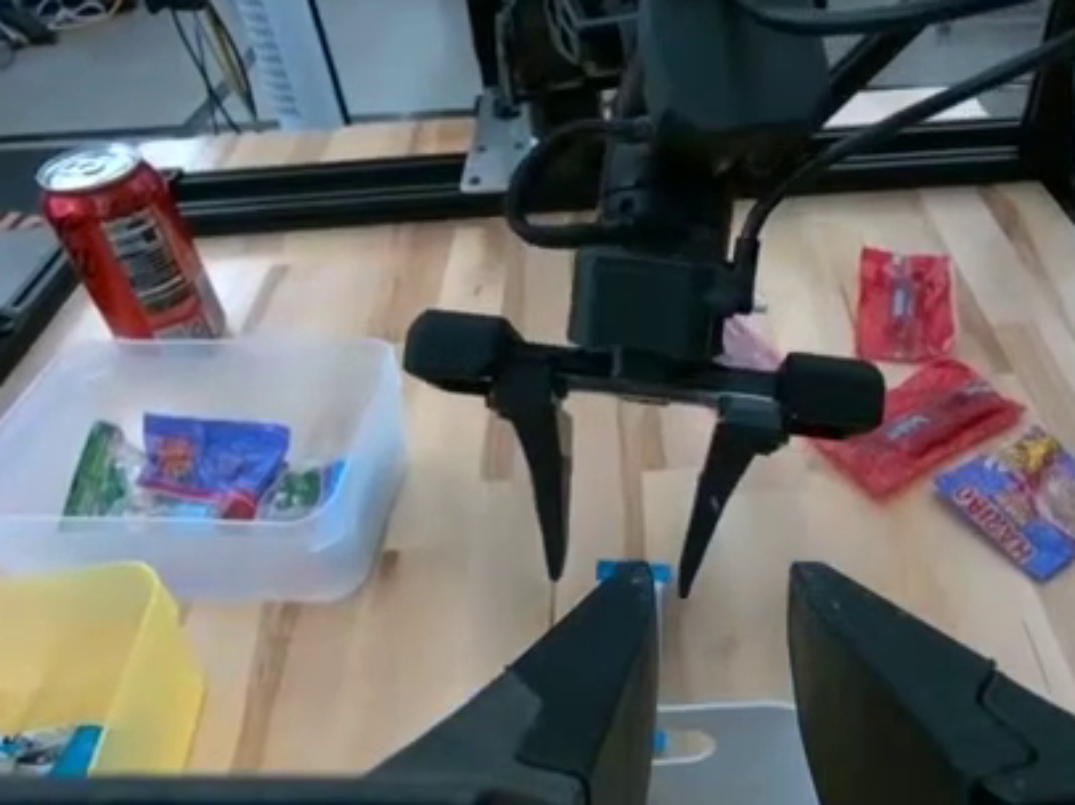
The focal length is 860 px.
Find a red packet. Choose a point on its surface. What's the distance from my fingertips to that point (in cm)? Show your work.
Where the fingertips would meet: at (725, 598), depth ≈ 11.0 cm
Red packet: at (906, 305), depth ≈ 54.4 cm
Forward = object depth - fingertip depth = 54.4 - 11.0 = 43.4 cm
Right of the fingertips ≈ 15.5 cm
Down from the fingertips ≈ -10.9 cm
Straight-line distance = √(forward² + right² + down²) = √(43.4² + 15.5² + (-10.9)²) = 47.4 cm
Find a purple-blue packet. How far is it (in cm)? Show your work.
Pixel: (210, 456)
Edges: (145, 461), (280, 473)
Span in the image = √((280 - 145)² + (473 - 461)²) = 136 px
True span ≈ 7.0 cm
Distance from the camera = focal length · true span / span in the image = 860 · 7.0 / 136 = 44.3 cm
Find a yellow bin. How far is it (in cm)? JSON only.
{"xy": [30, 652], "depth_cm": 36.8}
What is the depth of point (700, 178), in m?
0.323
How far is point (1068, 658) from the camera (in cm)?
36.6
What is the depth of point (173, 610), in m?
0.346
